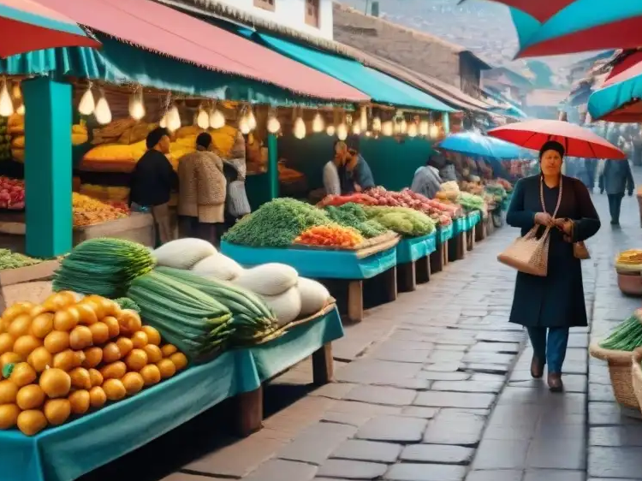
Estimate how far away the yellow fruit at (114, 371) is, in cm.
429.3
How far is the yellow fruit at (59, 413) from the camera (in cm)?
385.7
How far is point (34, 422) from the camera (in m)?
3.756
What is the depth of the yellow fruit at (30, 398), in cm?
381.4
